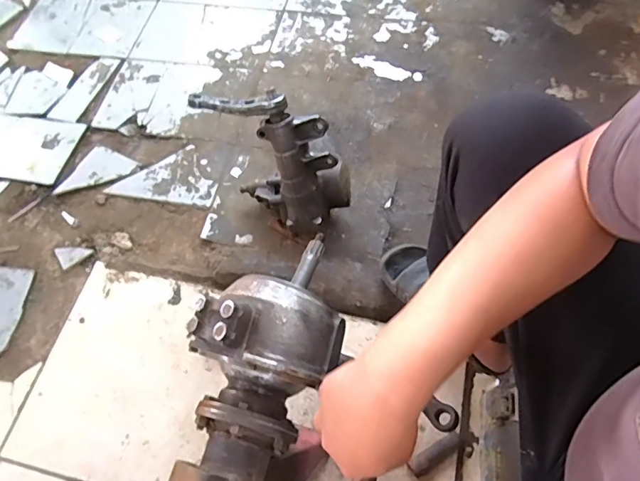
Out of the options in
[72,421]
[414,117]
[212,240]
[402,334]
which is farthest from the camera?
[414,117]

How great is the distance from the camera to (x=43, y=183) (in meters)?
1.069

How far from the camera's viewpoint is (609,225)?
30.2 centimetres

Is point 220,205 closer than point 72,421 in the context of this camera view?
No

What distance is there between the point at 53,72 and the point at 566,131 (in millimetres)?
1251

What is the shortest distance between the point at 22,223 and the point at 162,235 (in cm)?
31.6

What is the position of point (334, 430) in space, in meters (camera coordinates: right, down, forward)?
(0.013, 0.164, 0.396)

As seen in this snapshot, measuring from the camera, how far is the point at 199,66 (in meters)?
1.218

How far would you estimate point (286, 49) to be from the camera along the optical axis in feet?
4.092

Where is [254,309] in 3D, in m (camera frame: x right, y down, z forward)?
(-0.075, 0.079, 0.528)

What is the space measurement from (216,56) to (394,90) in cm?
48.3

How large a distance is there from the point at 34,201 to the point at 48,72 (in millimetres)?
389

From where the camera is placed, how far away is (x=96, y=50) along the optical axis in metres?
1.243

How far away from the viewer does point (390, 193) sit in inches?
40.67

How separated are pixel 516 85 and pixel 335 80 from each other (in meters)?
0.447

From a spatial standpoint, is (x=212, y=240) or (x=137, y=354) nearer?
(x=137, y=354)

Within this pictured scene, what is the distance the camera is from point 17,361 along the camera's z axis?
889 mm

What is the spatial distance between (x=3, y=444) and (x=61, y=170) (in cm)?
59.1

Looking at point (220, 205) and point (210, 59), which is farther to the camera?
point (210, 59)

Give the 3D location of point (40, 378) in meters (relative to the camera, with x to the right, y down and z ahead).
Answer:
(-0.532, 0.262, 0.875)

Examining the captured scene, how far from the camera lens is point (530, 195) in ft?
1.198

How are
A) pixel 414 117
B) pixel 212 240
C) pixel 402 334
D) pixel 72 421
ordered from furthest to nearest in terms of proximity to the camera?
pixel 414 117 → pixel 212 240 → pixel 72 421 → pixel 402 334

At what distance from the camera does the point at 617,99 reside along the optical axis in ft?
3.464
